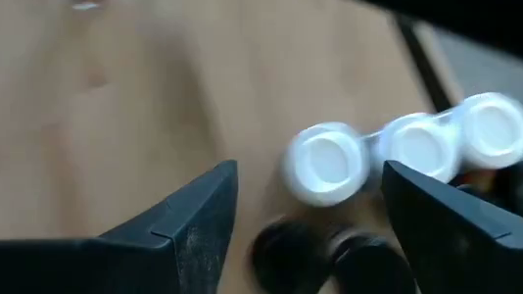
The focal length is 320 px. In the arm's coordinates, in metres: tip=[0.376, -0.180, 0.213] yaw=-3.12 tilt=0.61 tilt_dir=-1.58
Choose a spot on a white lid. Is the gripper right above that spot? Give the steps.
White lid: pixel (327, 163)
Going straight down, the gripper lands at: (299, 183)
Gap right in the picture ≈ 0.016 m
Gap up in the picture ≈ 0.012 m
Picture right, in the arm's axes = (cos(yaw), sin(yaw)) = (cos(-3.12), sin(-3.12)) = (-1.000, -0.022)
Picture up, in the arm's axes = (-sin(yaw), cos(yaw)) = (0.022, -1.000)
Move = gap right × picture right + gap up × picture up = 0.016 × (-1.000, -0.022) + 0.012 × (0.022, -1.000) = (-0.016, -0.012) m
Goal = tip + move = (0.376, -0.180) + (-0.016, -0.012) = (0.360, -0.192) m
Distance to move = √((-0.016)² + (-0.012)²) = 0.02000 m
Lined up (within 0.02 m)? 0.02000 ≥ 0.02, so no
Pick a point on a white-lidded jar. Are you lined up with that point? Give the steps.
White-lidded jar: pixel (414, 141)
Going straight down, the gripper lands at: (299, 183)
Gap right in the picture ≈ 0.068 m
Gap up in the picture ≈ 0.025 m
Picture right, in the arm's axes = (cos(yaw), sin(yaw)) = (cos(-3.12), sin(-3.12)) = (-1.000, -0.022)
Picture up, in the arm's axes = (-sin(yaw), cos(yaw)) = (0.022, -1.000)
Move = gap right × picture right + gap up × picture up = 0.068 × (-1.000, -0.022) + 0.025 × (0.022, -1.000) = (-0.067, -0.026) m
Goal = tip + move = (0.376, -0.180) + (-0.067, -0.026) = (0.309, -0.206) m
Distance to move = √((-0.067)² + (-0.026)²) = 0.072 m
Lined up (within 0.02 m)? 0.072 ≥ 0.02, so no
